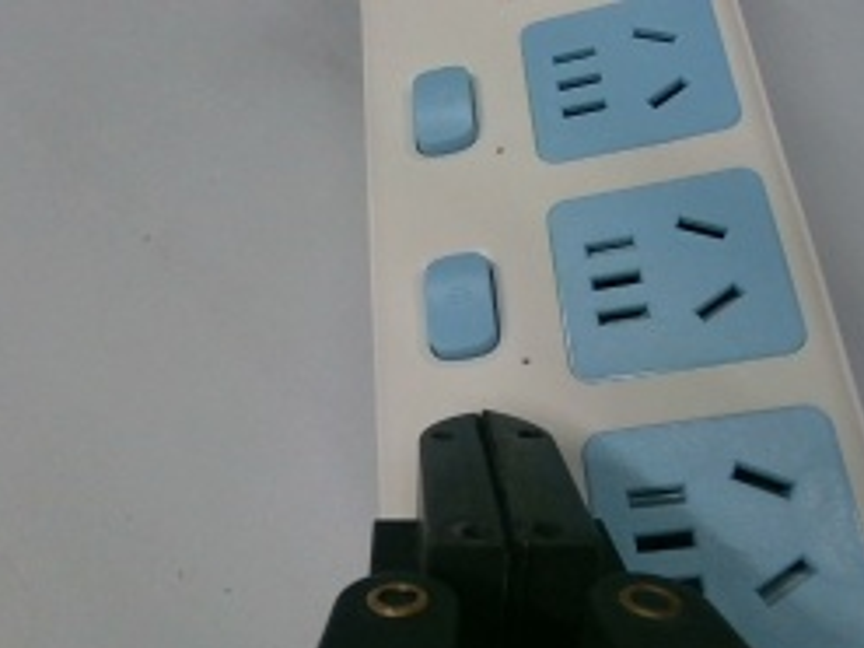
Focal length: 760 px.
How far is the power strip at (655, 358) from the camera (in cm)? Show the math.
Physical span ≈ 7.0 cm
Edge pixels: (379, 440), (832, 306)
Apparent span = √((832 − 379)² + (440 − 306)²) = 472 px
Depth = focal length × physical span ÷ apparent span = 760 × 7.0 ÷ 472 = 11.3 cm
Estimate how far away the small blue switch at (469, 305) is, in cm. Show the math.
Physical span ≈ 1.1 cm
Edge pixels: (429, 309), (495, 303)
Apparent span = √((495 − 429)² + (309 − 303)²) = 66 px
Depth = focal length × physical span ÷ apparent span = 760 × 1.1 ÷ 66 = 12.7 cm
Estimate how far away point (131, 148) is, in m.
0.199
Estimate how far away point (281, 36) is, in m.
0.200
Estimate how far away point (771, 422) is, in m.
0.106
